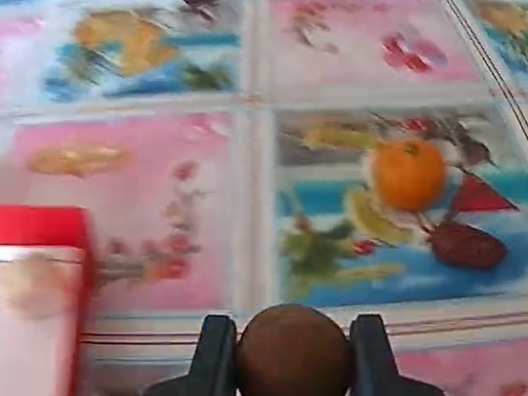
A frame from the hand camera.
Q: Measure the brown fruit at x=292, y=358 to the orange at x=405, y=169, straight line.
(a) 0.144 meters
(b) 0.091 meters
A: (a) 0.144 meters
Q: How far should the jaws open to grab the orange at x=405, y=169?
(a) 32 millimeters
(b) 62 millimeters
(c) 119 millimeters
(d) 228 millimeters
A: (a) 32 millimeters
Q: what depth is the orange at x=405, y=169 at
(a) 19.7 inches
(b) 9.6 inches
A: (b) 9.6 inches
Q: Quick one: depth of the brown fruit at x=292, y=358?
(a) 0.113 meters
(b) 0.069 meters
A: (a) 0.113 meters
